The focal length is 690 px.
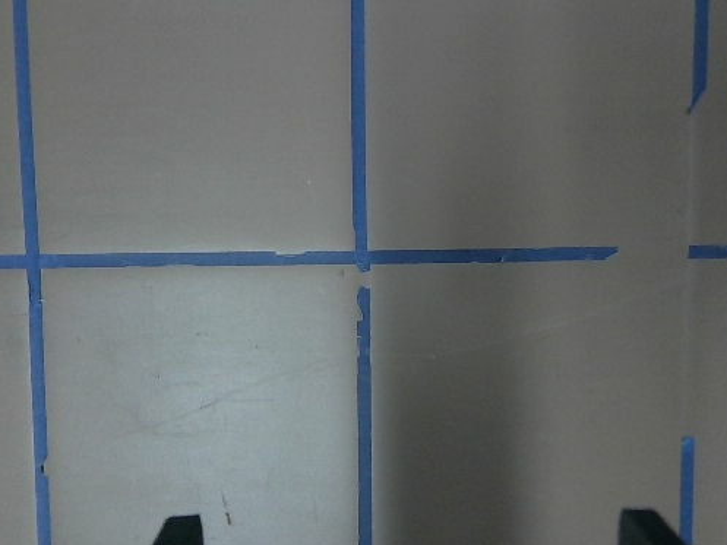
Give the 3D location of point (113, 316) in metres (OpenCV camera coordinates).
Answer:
(-0.181, 0.032, 0.494)

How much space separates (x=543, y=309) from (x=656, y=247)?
9.1 centimetres

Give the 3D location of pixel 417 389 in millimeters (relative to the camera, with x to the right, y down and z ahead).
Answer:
(40, 86, 500)

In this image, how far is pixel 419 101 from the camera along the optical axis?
0.482 metres

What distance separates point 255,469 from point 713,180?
0.392 metres

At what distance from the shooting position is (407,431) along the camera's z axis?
0.502m

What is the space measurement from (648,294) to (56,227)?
428 millimetres

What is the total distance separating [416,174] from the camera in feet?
1.596

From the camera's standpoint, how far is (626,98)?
0.482m

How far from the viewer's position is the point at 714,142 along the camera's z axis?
1.589 ft

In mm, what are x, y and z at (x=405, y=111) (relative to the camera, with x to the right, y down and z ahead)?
(30, -113, 482)

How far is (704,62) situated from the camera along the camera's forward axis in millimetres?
480

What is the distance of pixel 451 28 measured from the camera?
477 mm

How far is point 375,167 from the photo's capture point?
1.593ft

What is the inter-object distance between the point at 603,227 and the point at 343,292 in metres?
0.192

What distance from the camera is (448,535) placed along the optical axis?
509 millimetres

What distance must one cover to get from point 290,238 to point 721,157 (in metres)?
0.312

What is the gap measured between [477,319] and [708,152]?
201 millimetres
